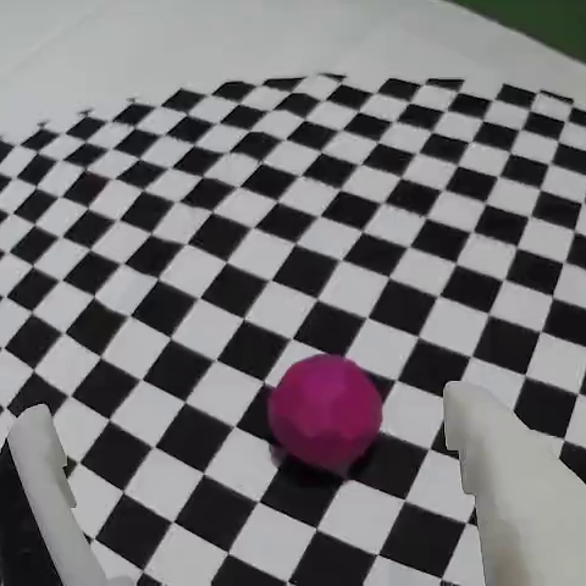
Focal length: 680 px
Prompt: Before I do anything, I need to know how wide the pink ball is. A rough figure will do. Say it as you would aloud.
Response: Three centimetres.

